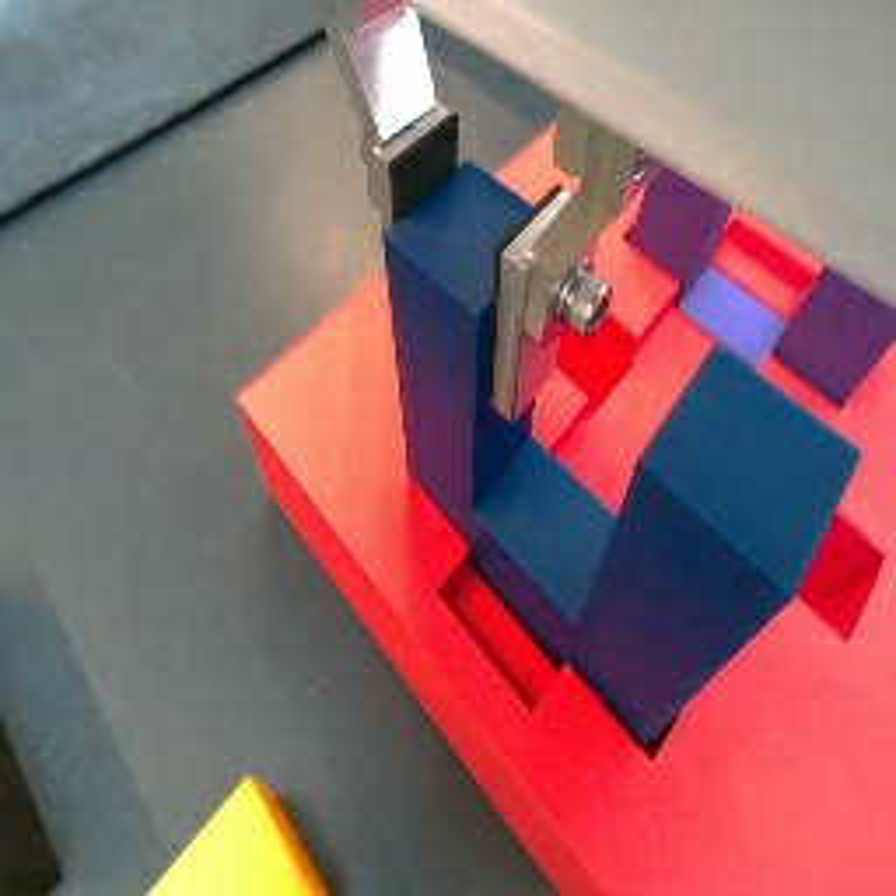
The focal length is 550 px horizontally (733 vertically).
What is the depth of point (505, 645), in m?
0.18
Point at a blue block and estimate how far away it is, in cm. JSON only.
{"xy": [729, 505], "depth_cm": 10.4}
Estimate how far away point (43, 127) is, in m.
0.33
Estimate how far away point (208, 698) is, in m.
0.21
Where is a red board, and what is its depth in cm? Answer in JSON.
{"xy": [778, 775], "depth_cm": 15.6}
